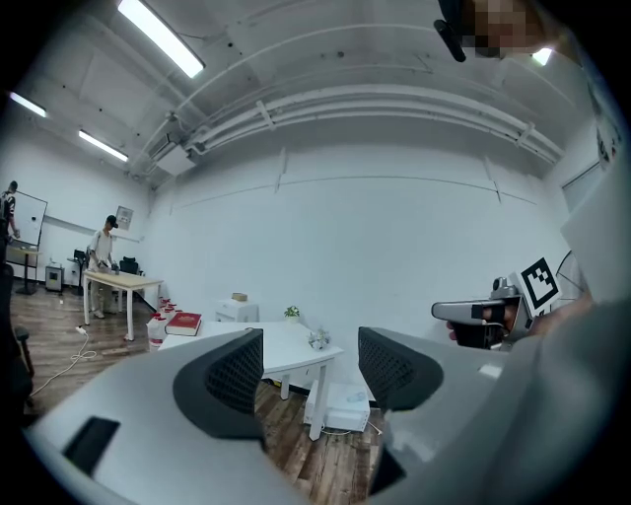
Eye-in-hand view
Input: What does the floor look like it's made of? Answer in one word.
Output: Wood
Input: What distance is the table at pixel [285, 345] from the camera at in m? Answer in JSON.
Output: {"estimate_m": 0.75}
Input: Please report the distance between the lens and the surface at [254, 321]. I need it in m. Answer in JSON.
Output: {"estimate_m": 1.37}
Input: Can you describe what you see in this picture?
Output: A gripper's two open jaws face a white table in a large room with white walls and a wood-look floor, while people stand farther back on the left and a hand on the right holds another device with a black-and-white marker.
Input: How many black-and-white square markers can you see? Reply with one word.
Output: One
